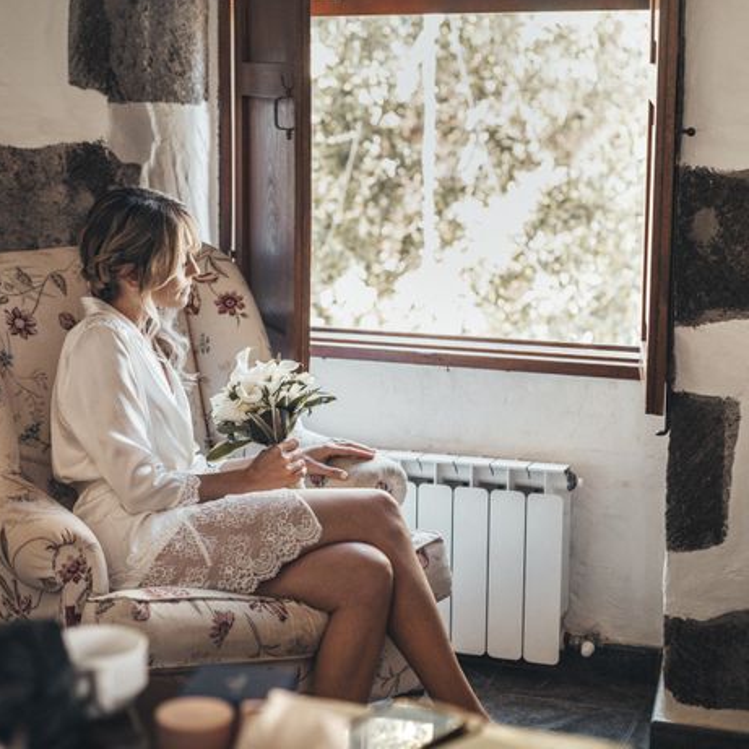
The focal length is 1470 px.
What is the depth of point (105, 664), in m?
1.614
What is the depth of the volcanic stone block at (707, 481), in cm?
303.1
